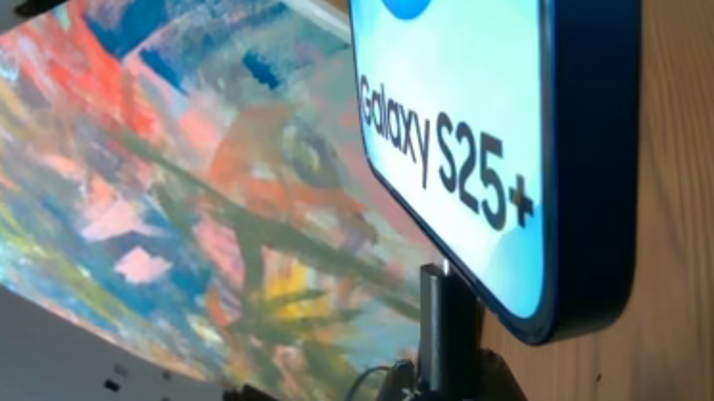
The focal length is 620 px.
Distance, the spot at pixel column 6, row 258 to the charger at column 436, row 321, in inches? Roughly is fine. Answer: 63
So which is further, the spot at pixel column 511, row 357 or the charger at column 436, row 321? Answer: spot at pixel column 511, row 357
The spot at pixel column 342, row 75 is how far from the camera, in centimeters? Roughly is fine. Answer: 88
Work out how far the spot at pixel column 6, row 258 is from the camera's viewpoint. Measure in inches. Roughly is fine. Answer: 58
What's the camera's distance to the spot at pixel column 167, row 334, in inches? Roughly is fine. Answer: 61
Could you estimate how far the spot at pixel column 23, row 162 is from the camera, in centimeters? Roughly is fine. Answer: 121
